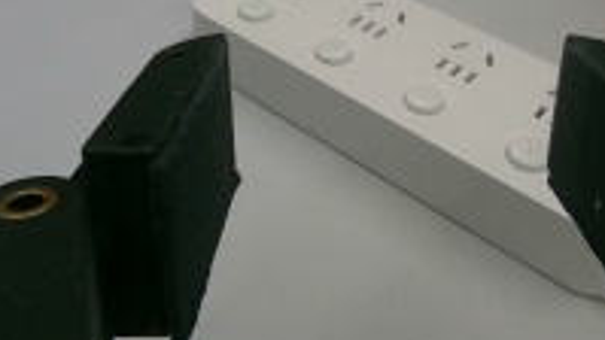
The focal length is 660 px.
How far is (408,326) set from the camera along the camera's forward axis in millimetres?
213

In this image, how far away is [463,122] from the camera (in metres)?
0.230

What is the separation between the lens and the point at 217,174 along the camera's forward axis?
0.343 ft

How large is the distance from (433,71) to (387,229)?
6.3 centimetres

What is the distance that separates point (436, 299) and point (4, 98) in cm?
19.7

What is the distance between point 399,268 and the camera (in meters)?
0.227

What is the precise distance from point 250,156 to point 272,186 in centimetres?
1.8

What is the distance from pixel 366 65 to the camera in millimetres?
251

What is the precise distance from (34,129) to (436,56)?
0.164 m

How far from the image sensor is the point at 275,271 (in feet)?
0.746

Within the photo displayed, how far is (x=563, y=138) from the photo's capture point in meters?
0.114

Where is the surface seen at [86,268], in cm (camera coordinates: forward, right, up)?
(6.8, -2.1, -1.0)

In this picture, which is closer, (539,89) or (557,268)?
(557,268)

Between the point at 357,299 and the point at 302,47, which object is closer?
the point at 357,299

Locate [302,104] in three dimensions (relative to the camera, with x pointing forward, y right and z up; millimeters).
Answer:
(261, 0, 26)

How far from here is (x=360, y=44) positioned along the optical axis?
261 millimetres

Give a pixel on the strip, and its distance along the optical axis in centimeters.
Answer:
(387, 77), 24.7 centimeters

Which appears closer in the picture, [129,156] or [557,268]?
[129,156]
